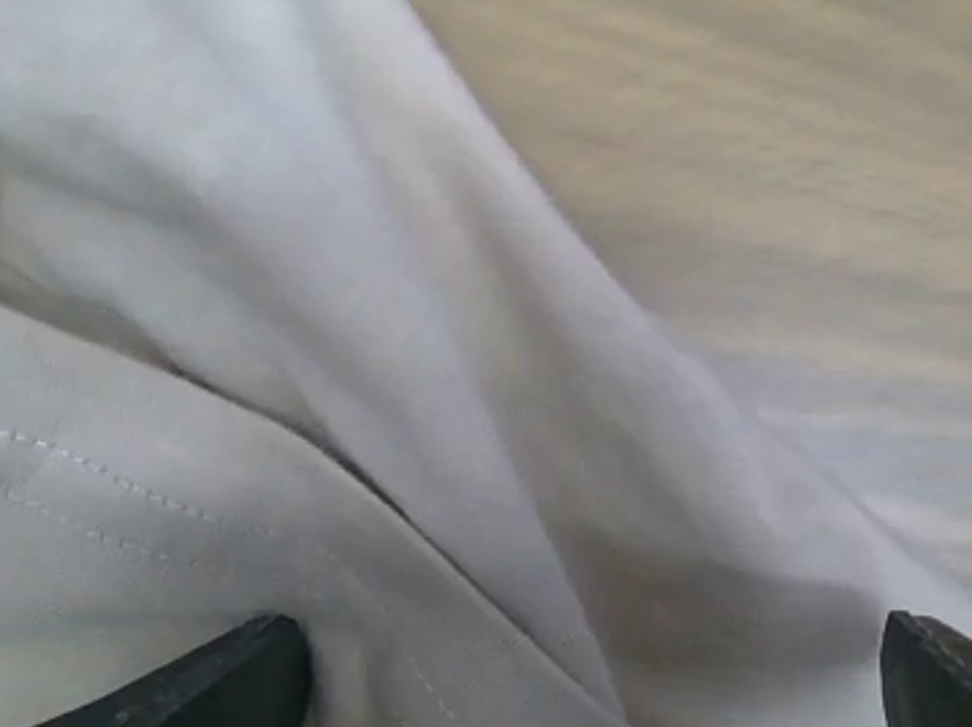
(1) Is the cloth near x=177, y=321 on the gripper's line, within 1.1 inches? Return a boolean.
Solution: False
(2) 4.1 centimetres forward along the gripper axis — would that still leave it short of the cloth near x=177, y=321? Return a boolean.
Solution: False
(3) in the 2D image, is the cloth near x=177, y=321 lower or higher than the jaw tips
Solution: Higher
